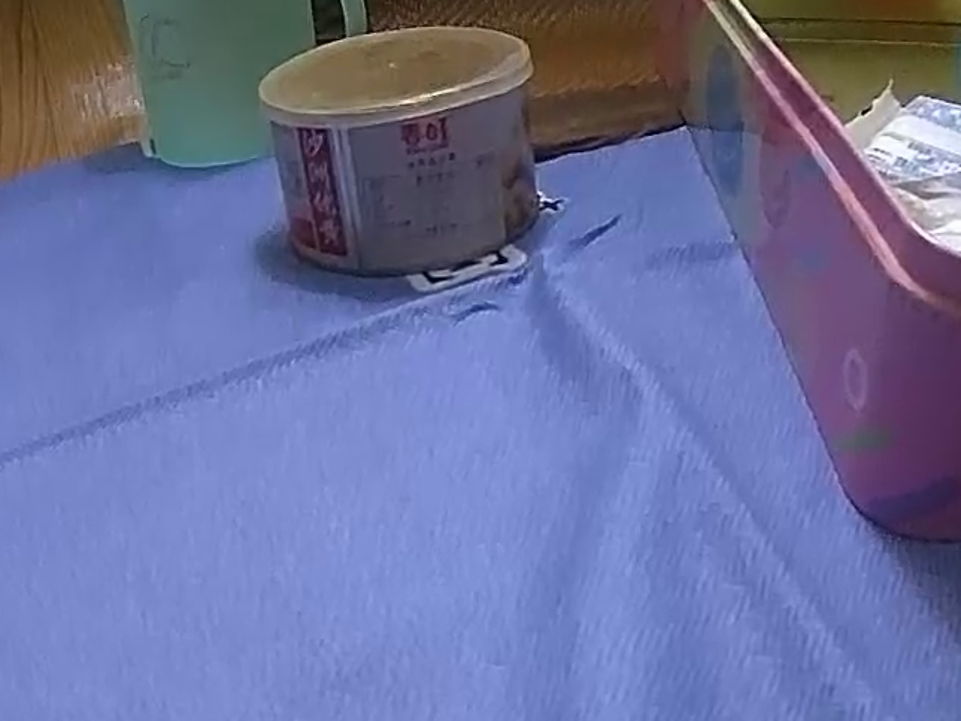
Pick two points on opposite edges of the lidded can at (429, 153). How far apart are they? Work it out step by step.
Real size ≈ 8.0 cm
Edge pixels: (275, 161), (532, 148)
Size in pixels = √((532 - 275)² + (161 - 148)²) = 257 px
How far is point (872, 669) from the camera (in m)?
0.213
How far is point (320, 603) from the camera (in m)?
0.233
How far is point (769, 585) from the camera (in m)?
0.226
